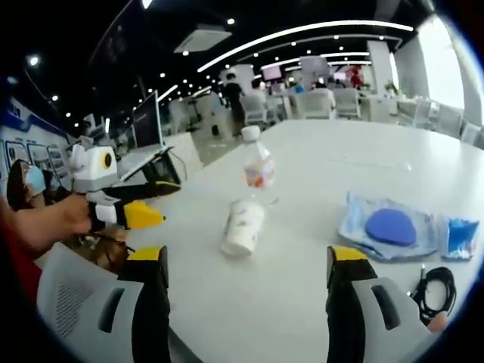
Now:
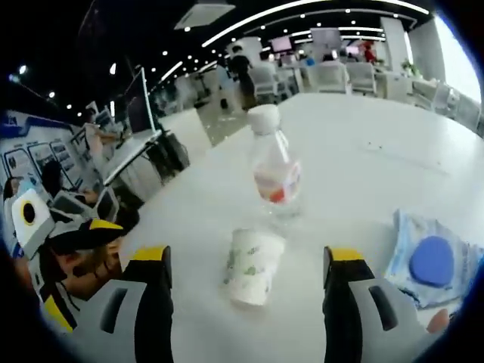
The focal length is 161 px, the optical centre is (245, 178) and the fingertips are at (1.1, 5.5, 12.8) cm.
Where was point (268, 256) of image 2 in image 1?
[254, 215]
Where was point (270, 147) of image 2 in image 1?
[254, 151]
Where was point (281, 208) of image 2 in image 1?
[261, 192]
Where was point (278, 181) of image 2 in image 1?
[259, 171]
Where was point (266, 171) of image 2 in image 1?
[252, 164]
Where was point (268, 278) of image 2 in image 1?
[254, 230]
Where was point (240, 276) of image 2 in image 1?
[234, 228]
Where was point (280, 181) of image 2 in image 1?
[260, 170]
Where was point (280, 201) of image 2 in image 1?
[260, 186]
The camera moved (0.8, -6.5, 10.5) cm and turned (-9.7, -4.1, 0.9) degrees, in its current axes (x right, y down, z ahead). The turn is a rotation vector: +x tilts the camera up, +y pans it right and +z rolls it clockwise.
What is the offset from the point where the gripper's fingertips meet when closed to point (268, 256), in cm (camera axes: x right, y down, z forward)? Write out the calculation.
Match in image 1: (254, 215)
Lens distortion: too large to triangulate
Depth: about 15.5 cm
Right of the camera: about 2.4 cm
Down from the camera: about 8.3 cm
From the fingertips = (right, down, depth) - fingertips = (2.4, 8.3, 15.5) - (1.1, 5.5, 12.8) = (1.3, 2.8, 2.7) cm
Between the fingers? no
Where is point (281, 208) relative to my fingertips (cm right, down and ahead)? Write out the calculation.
Match in image 1: (261, 192)
Lens distortion: small
Corrected for the turn = (261, 192) rotated by (9.7, 4.1, -0.9) degrees = (273, 164)
Shift in y = 164 - 208 = -44 px
Pixels from centre = 164 - 178 = -14 px
Depth = (focal length * move down - pixels from centre * move ahead) / shift = (161 * (-6.5) - (-14) * 10.5) / (-44) = (-1046.5 - (-147)) / (-44) = -899.5 / (-44) = 20.4 cm
Right of the camera = (x - centre x) * depth / focal length = (281 - 245) * 20.4 / 161 = 4.6 cm
Down from the camera = (y - centre y) * depth / focal length = (208 - 178) * 20.4 / 161 = 3.8 cm
From the fingertips = (right, down, depth) - fingertips = (4.6, 3.8, 20.4) - (1.1, 5.5, 12.8) = (3.5, -1.7, 7.6) cm
Between the fingers? no
